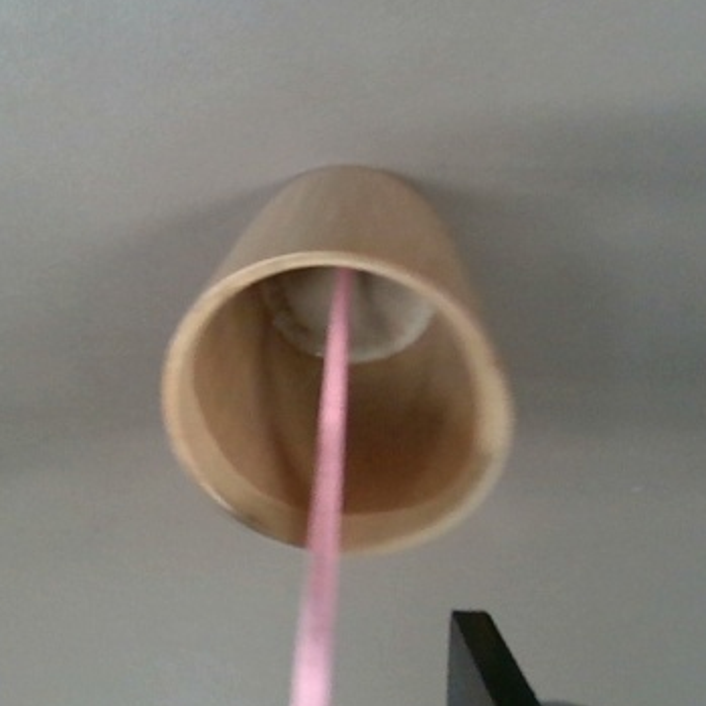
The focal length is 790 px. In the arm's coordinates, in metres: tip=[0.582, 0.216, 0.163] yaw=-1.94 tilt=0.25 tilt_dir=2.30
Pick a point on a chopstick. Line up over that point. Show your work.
Chopstick: at (316, 626)
Where the gripper would land: (252, 533)
Error right in the picture ≈ 0.018 m
Error up in the picture ≈ -0.008 m
Picture right, in the arm's axes = (cos(yaw), sin(yaw)) = (cos(-1.94), sin(-1.94)) = (-0.361, -0.933)
Picture up, in the arm's axes = (-sin(yaw), cos(yaw)) = (0.933, -0.361)
Move = error right × picture right + error up × picture up = 0.018 × (-0.361, -0.933) + (-0.008) × (0.933, -0.361) = (-0.014, -0.014) m
Goal = tip + move = (0.582, 0.216) + (-0.014, -0.014) = (0.568, 0.202) m
Length of the move = √((-0.014)² + (-0.014)²) = 0.01980 m
Lined up to begin with (within 0.02 m)? 0.01980 < 0.02, so yes
